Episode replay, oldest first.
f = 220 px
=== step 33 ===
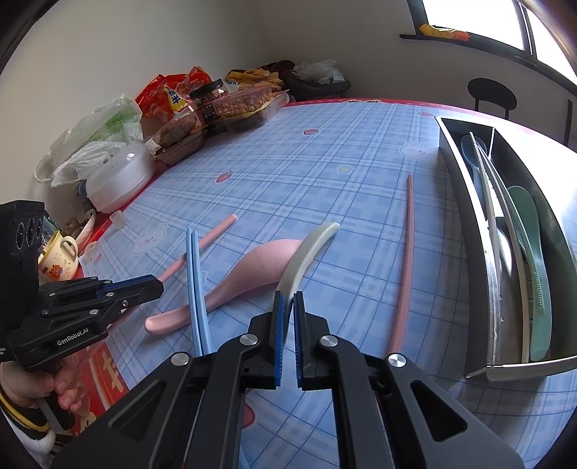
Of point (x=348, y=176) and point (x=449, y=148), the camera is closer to point (x=449, y=148).
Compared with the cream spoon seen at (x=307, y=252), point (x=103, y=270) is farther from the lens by 4.4 inches.
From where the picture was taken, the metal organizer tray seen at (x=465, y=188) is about 4.6 inches away.
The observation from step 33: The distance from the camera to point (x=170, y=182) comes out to 14.9 inches.
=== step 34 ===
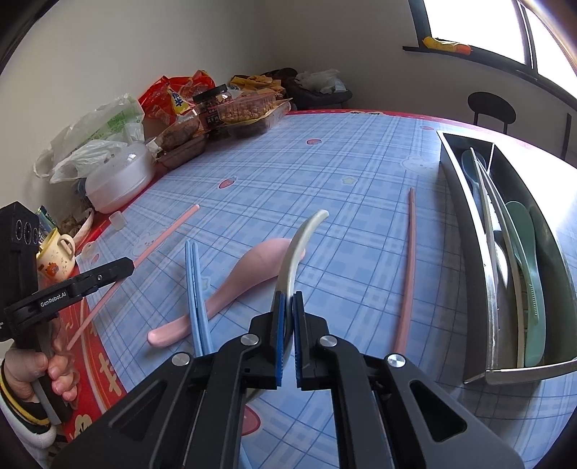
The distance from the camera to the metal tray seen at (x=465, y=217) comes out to 5.2 inches.
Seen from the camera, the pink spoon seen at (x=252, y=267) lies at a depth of 6.4 inches.
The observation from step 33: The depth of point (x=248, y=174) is 11.4 inches.
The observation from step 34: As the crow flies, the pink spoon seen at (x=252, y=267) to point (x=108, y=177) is 16.8 inches.
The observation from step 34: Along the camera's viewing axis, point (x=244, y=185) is 11.4 inches out.
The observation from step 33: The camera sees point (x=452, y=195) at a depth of 6.5 inches.
